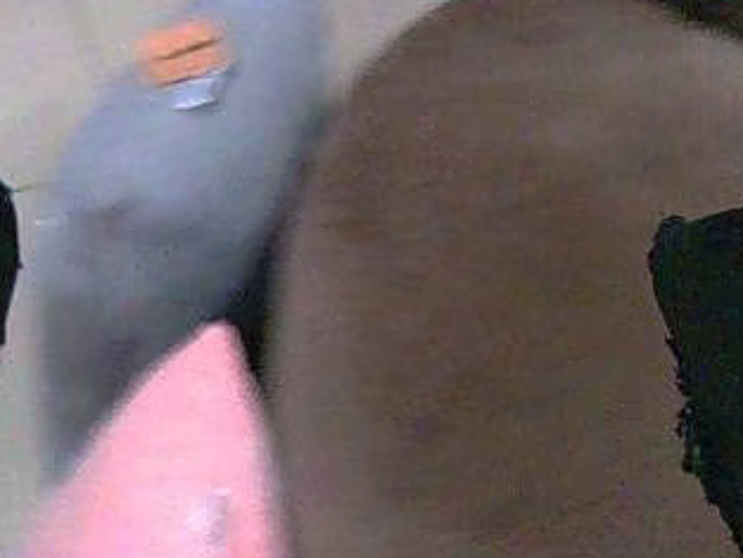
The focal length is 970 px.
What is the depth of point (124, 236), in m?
0.445
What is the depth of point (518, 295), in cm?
39.5
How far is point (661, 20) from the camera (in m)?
0.559
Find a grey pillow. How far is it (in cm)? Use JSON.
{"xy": [172, 195], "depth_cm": 44.0}
